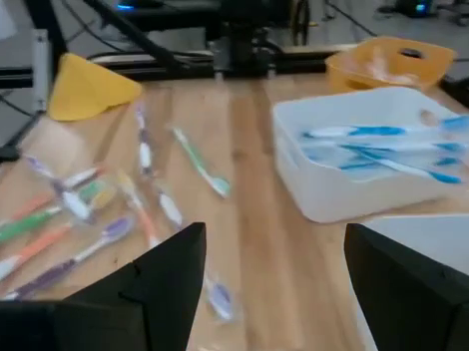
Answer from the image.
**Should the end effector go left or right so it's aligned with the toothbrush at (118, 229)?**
Left

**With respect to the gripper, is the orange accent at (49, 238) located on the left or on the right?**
Left

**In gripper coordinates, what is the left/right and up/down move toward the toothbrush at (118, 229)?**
Left 140 millimetres / down 106 millimetres

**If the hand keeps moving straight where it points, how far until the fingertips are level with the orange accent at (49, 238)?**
195 millimetres

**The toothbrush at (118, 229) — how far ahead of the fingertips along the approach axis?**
193 millimetres

